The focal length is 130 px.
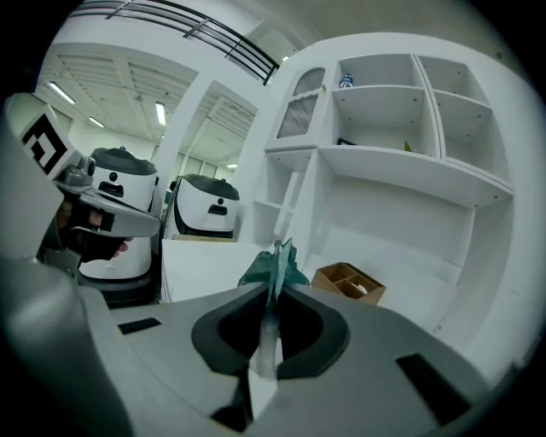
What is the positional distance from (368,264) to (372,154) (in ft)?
1.450

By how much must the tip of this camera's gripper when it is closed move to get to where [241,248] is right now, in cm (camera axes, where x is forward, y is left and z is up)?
(49.2, 14.9, -9.3)

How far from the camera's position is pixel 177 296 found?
0.213 meters

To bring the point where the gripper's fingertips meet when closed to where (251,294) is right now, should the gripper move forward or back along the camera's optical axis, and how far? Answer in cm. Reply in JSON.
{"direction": "back", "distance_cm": 2.5}

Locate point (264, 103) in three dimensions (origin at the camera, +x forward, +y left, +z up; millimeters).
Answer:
(1491, 149, 1641)

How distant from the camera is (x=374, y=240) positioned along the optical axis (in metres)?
0.479

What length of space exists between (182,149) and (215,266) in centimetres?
539.3

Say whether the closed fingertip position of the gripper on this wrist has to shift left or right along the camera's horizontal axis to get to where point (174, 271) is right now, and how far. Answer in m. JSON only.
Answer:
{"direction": "left", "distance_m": 0.260}

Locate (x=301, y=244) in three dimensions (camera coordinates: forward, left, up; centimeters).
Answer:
(53.7, -11.5, -11.1)

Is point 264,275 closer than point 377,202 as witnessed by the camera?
Yes

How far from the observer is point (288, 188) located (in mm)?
800

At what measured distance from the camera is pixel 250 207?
2.118 ft

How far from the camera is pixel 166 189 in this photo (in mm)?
1189

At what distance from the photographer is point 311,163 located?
0.445m

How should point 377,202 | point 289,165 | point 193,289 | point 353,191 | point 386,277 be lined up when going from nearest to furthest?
point 193,289
point 386,277
point 377,202
point 353,191
point 289,165

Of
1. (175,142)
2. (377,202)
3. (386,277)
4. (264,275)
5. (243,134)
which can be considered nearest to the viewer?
(264,275)

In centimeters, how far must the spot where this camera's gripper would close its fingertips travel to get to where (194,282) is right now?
28.2

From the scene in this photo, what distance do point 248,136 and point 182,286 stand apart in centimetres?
184.4

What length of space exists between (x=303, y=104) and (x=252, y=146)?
41.68 inches

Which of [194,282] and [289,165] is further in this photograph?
[289,165]

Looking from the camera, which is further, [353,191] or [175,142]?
[175,142]

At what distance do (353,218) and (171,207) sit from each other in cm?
127.6

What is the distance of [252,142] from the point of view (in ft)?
4.732

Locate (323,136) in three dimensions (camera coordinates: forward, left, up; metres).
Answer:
(0.444, -0.195, 0.326)

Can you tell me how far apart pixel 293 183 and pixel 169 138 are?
1.435 metres

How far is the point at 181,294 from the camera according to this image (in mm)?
222

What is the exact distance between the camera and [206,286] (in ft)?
0.930
